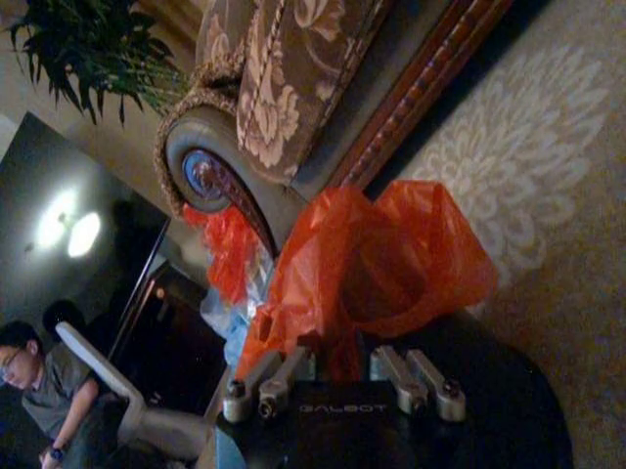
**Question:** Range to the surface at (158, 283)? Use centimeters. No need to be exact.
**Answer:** 226 cm

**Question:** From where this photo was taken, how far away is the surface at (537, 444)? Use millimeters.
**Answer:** 283 mm

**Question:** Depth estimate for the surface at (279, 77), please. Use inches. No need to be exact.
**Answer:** 27 in

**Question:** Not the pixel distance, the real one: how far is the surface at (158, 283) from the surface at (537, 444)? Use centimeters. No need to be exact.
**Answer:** 238 cm

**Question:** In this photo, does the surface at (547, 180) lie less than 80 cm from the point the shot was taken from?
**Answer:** yep

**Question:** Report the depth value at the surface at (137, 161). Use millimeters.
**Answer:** 2390 mm

